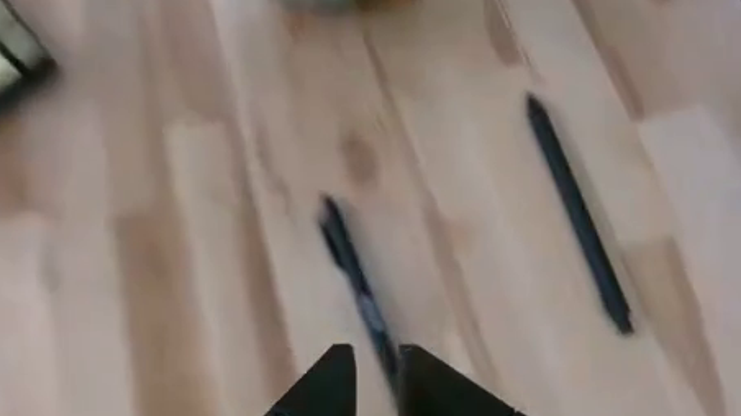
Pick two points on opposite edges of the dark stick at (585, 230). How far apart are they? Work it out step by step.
True size ≈ 14.6 cm
Opposite edges: (531, 95), (627, 334)
Apparent size = sqrt((627 - 531)^2 + (334 - 95)^2) = 258 px
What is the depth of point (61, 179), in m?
0.325
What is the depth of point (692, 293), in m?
0.271
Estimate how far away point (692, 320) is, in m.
0.267
